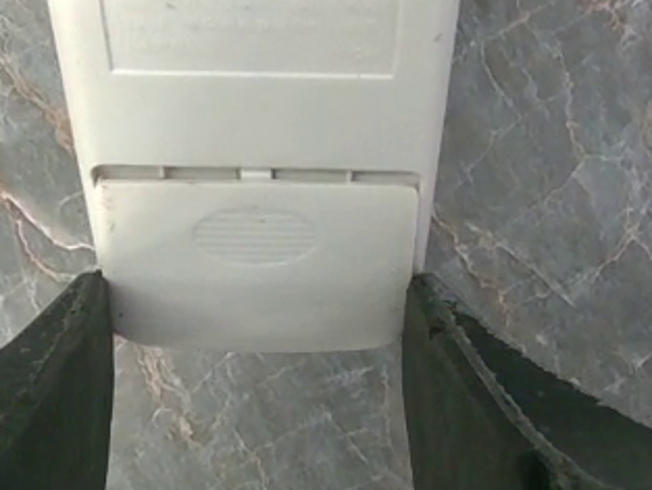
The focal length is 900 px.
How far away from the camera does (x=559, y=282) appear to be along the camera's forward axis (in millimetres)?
246

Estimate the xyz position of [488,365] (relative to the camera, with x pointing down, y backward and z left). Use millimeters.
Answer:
(14, -104, -18)

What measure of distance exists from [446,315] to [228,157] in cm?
3.8

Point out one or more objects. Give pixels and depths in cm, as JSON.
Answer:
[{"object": "ribbed battery cover", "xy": [253, 247], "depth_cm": 14.2}]

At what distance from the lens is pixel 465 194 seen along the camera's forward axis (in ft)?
0.791

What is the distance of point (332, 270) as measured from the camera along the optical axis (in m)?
0.146

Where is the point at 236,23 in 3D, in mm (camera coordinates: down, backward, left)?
(-29, -115, 12)

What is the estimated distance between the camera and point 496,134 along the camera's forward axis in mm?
239

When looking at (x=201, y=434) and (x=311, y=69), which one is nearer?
(x=311, y=69)

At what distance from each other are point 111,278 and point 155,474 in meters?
0.118

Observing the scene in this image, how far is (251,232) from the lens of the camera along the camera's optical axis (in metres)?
0.140

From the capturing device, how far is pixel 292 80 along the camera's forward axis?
0.122 meters

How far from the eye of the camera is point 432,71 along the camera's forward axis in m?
0.123

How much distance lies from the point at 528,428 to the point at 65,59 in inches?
2.95

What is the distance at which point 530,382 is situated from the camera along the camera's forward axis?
10.0cm

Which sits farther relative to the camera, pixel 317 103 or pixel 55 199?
pixel 55 199

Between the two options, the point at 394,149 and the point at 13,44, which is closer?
the point at 394,149

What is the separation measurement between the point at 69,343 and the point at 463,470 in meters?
0.048
